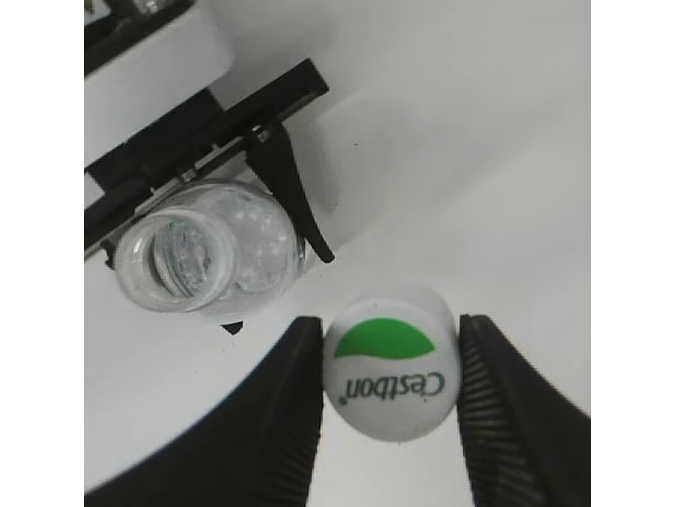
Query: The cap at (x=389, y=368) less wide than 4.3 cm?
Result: Yes.
